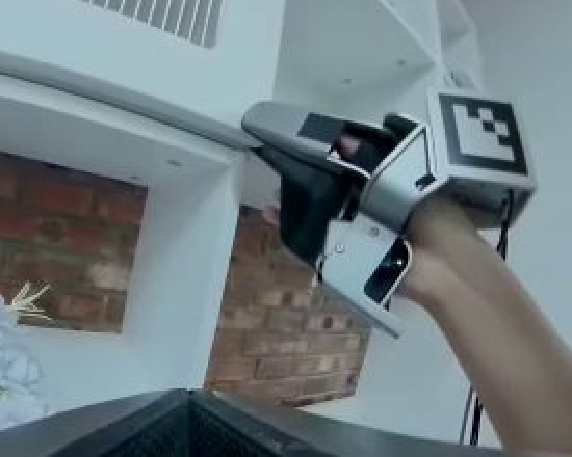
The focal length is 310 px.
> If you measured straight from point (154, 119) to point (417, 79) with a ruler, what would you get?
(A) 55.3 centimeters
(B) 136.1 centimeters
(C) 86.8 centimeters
(A)
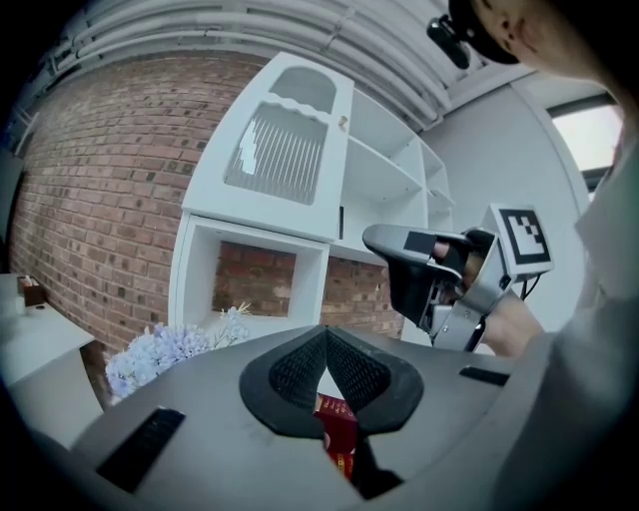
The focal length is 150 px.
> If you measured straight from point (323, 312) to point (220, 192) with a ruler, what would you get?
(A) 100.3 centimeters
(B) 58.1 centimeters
(B)
